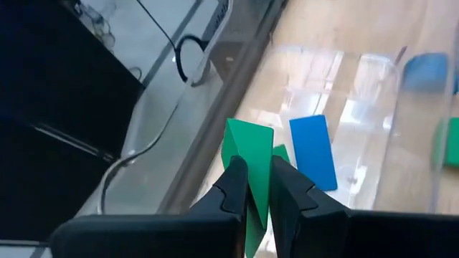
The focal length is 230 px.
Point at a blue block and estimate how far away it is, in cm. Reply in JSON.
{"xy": [308, 127], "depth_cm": 20.1}
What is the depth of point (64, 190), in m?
1.110
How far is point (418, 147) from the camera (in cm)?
19.3
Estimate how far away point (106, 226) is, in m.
0.035
